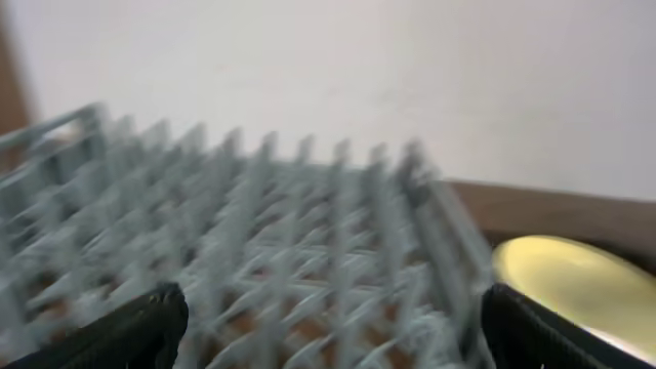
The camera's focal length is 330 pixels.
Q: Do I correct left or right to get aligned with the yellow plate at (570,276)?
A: Right.
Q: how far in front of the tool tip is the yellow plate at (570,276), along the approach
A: 0.249 m.
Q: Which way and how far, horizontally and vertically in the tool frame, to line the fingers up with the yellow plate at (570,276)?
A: 0.299 m right, then 0.210 m down.
